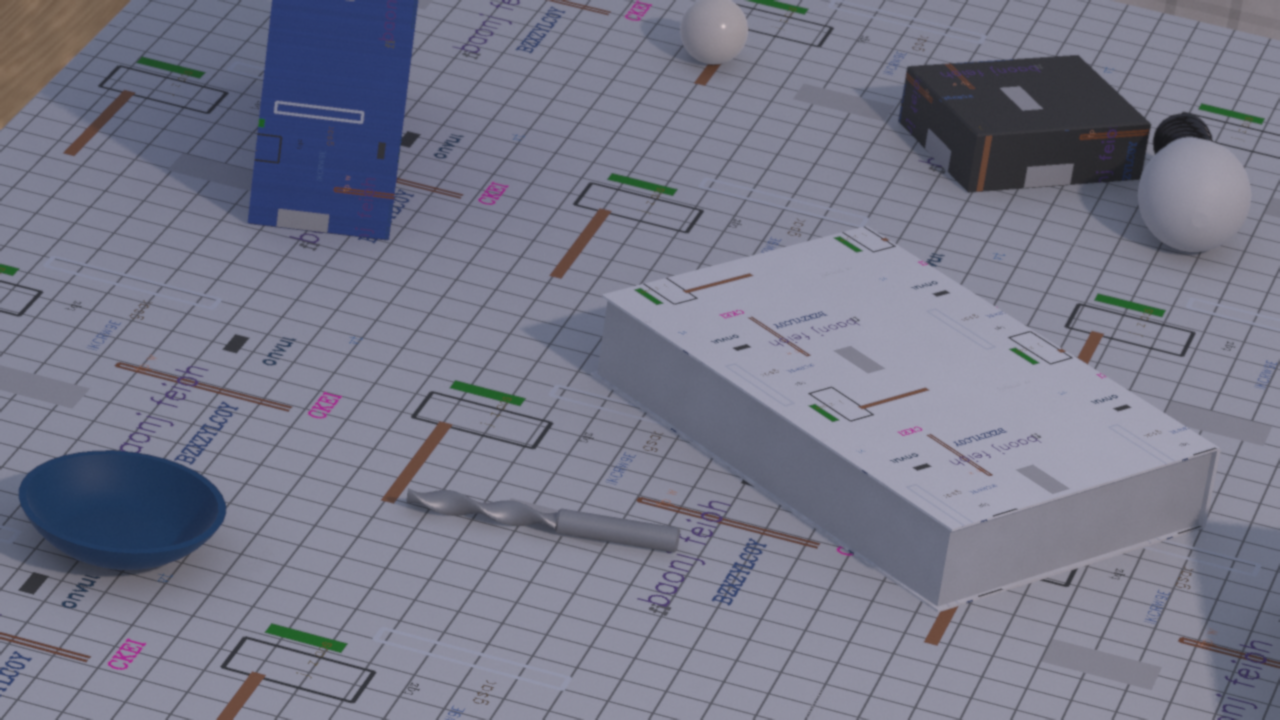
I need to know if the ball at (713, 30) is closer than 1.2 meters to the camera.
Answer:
no
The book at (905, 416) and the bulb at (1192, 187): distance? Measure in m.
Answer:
0.27 meters
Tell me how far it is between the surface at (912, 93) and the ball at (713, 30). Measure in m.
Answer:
0.09 meters
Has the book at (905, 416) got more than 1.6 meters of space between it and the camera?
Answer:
yes
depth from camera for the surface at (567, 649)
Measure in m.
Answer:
2.14 meters
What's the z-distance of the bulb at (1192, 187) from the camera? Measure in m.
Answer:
2.47 meters
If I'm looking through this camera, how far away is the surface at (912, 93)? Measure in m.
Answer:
2.57 meters
